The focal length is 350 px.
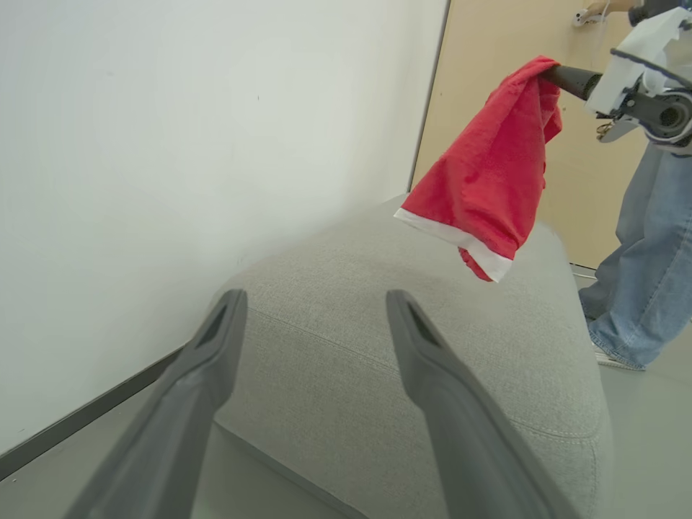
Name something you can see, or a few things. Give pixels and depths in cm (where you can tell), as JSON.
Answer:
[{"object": "red garment", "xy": [489, 179]}, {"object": "grey seat", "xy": [367, 374], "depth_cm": 42.0}]

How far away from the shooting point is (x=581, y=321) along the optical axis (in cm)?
57.4

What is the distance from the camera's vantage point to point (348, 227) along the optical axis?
2.557 ft

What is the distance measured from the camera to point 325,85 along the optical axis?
1.010m

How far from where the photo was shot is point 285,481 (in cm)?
59.3

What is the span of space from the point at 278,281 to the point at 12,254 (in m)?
0.390

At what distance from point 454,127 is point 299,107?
1056mm

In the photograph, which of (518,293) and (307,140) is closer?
(518,293)

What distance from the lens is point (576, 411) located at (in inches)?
14.93

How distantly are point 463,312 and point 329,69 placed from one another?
32.64 inches

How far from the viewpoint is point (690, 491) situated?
0.663m

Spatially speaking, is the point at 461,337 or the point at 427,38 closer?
the point at 461,337

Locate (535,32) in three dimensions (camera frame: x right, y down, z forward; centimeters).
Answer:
(79.5, -95.6, 151.2)

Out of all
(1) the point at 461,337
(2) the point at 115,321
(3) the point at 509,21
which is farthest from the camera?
(3) the point at 509,21

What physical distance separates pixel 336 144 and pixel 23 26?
85.5 cm

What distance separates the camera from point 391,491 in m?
0.418

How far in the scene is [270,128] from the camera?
2.829 feet

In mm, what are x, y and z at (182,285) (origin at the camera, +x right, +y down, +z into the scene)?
(-373, 60, 771)
